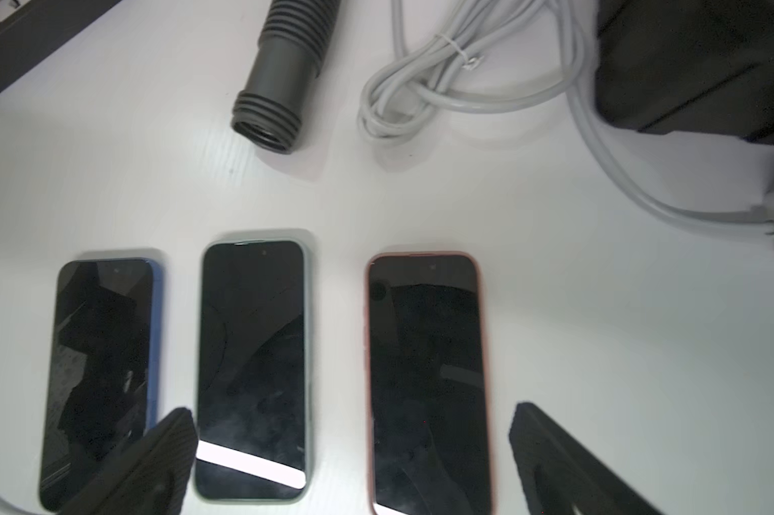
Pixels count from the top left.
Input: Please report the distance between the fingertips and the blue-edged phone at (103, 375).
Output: 21.0 cm.
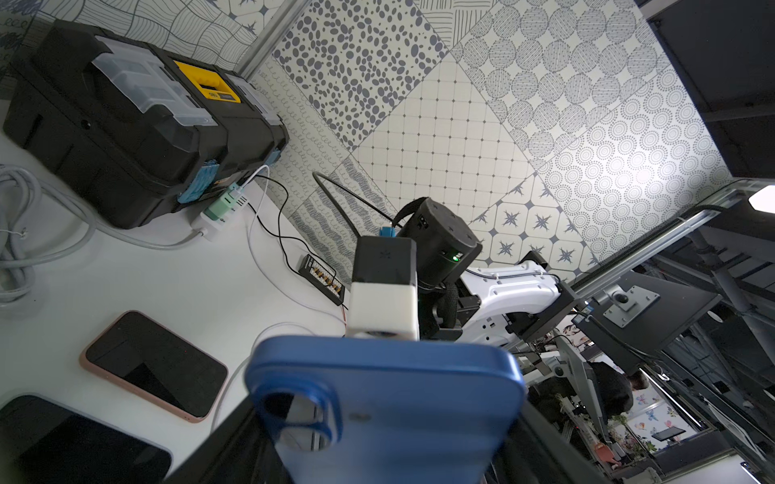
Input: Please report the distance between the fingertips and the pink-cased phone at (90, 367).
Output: 37.2 cm.
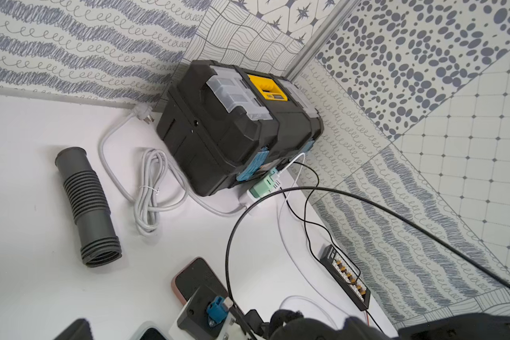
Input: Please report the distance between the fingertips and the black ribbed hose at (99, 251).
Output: 27.3 cm.
